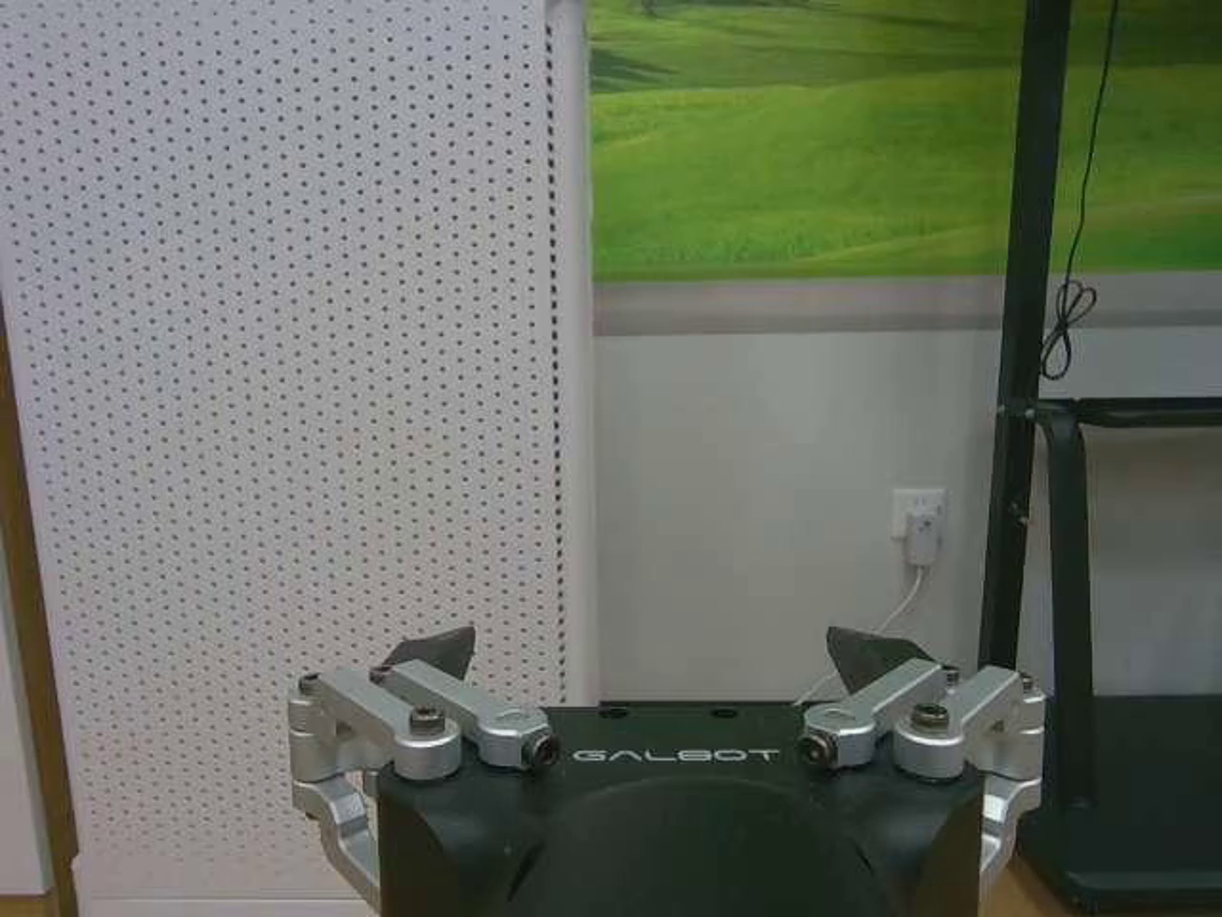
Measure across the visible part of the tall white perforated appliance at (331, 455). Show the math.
Real size ≈ 54.7 cm
Opposite edges: (26, 460), (587, 451)
Apparent size = √((587 - 26)² + (460 - 451)²) = 561 px
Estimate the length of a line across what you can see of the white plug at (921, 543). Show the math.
Real size ≈ 8.7 cm
Opposite edges: (920, 566), (924, 513)
Apparent size = √((924 - 920)² + (566 - 513)²) = 53 px
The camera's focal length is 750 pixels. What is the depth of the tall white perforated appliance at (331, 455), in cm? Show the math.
Distance from the camera = focal length × real size / apparent size = 750 × 54.7 / 561 = 73.1 cm
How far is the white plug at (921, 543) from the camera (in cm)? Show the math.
Distance from the camera = focal length × real size / apparent size = 750 × 8.7 / 53 = 123.1 cm
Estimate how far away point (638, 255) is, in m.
1.178
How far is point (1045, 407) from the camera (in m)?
1.002
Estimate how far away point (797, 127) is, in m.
1.137
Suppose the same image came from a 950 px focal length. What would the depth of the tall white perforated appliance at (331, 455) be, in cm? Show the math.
Distance from the camera = focal length × real size / apparent size = 950 × 54.7 / 561 = 92.6 cm
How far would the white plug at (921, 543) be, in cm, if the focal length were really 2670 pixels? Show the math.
Distance from the camera = focal length × real size / apparent size = 2670 × 8.7 / 53 = 438.3 cm
